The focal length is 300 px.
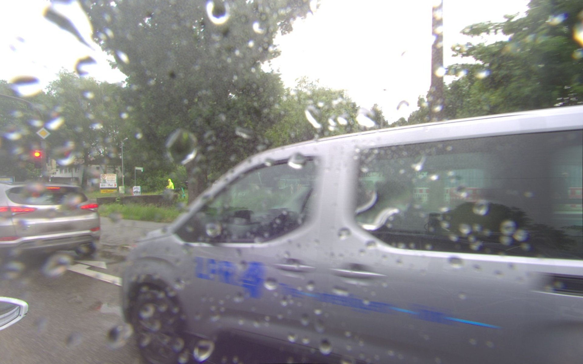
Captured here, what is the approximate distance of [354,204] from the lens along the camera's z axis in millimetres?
1612

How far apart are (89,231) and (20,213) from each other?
46.9 inches

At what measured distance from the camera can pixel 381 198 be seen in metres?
1.52

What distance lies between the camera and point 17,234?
5274mm

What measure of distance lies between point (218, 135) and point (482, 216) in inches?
430

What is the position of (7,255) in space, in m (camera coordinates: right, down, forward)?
(-4.95, 1.14, 5.19)

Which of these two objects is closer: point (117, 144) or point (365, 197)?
point (365, 197)

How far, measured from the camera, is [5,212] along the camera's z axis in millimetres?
5092

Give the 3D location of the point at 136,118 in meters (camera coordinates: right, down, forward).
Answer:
(-5.66, -2.43, 10.85)

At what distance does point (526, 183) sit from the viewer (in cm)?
114

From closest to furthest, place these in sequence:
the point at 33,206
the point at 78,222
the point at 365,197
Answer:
the point at 365,197, the point at 33,206, the point at 78,222

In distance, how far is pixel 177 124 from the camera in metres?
10.1

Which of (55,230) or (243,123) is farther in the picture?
(243,123)

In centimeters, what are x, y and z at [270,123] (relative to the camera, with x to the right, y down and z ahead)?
(-83, -237, 1140)

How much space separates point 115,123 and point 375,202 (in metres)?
54.9

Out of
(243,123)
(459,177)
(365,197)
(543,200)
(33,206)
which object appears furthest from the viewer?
(243,123)

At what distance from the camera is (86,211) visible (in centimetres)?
620

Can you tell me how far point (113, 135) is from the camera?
185ft

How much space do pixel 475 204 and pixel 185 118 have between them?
1053 cm

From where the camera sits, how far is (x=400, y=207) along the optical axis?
57.9 inches

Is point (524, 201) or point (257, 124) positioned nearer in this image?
point (524, 201)

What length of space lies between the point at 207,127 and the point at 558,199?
33.2ft

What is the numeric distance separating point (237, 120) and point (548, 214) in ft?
32.3
